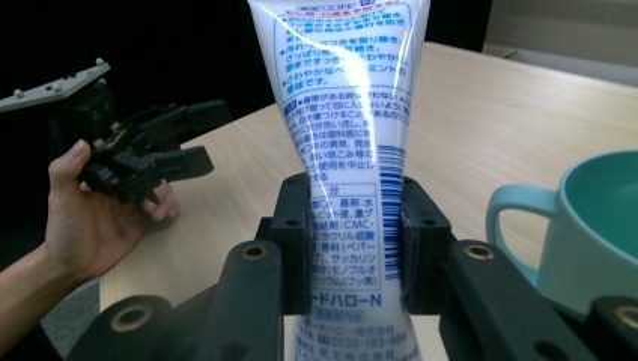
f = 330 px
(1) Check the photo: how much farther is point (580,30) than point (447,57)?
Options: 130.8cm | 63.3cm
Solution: 63.3cm
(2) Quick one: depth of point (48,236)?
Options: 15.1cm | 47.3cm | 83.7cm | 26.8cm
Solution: 26.8cm
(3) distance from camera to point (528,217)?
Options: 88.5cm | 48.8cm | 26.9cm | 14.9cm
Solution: 26.9cm
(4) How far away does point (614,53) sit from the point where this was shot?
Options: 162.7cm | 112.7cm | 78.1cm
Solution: 112.7cm
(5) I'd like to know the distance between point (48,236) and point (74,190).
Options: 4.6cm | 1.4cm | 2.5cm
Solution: 4.6cm
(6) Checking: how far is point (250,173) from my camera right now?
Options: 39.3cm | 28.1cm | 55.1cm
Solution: 39.3cm
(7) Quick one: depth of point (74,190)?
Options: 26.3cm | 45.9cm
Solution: 26.3cm
